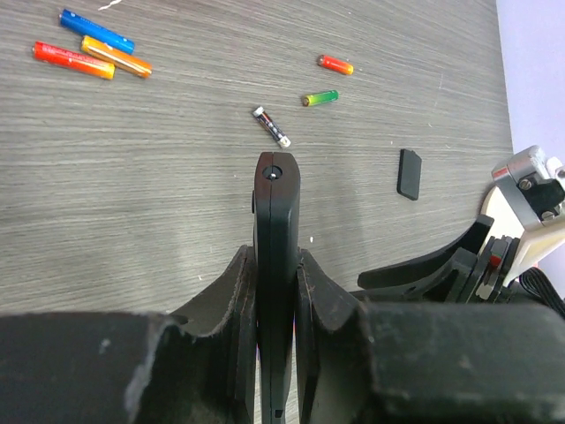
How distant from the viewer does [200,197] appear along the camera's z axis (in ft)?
0.86

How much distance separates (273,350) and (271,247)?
0.04m

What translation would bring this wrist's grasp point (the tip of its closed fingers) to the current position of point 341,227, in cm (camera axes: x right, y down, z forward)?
(6.2, -0.5, 20.1)

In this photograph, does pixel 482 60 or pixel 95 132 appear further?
pixel 482 60

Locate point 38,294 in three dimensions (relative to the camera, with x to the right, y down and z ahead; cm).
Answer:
(-14.2, 4.7, 19.9)

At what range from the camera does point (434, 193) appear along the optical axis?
46.1 cm

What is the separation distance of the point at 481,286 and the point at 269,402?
0.13 metres

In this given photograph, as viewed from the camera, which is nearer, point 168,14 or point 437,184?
point 168,14

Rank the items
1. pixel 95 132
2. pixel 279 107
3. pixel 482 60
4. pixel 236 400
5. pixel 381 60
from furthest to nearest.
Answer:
pixel 482 60 > pixel 381 60 > pixel 279 107 > pixel 95 132 > pixel 236 400

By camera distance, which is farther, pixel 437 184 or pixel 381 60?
pixel 437 184

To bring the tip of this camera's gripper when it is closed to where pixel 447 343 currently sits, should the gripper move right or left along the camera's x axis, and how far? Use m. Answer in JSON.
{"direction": "right", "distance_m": 0.019}

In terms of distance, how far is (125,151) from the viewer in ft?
0.77

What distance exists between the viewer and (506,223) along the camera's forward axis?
57.4 centimetres

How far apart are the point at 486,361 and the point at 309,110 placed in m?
0.33

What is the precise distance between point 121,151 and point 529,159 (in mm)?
244

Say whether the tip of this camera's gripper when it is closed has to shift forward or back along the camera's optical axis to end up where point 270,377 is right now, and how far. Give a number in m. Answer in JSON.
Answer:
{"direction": "back", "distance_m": 0.026}

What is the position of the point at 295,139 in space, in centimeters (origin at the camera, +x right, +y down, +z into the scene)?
(1.1, -6.9, 32.3)

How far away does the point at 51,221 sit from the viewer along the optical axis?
205 millimetres

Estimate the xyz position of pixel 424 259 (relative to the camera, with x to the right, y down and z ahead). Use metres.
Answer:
(0.114, 0.037, 0.279)

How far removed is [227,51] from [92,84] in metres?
0.11

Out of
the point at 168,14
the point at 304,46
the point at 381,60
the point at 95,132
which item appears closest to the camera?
the point at 95,132

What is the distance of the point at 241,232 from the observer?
0.28 m

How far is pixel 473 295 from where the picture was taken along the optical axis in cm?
20.2

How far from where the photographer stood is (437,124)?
1.572 feet

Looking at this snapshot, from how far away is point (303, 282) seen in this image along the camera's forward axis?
0.10 metres

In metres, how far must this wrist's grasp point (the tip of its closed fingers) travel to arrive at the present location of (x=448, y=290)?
0.12

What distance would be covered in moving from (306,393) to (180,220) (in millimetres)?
204
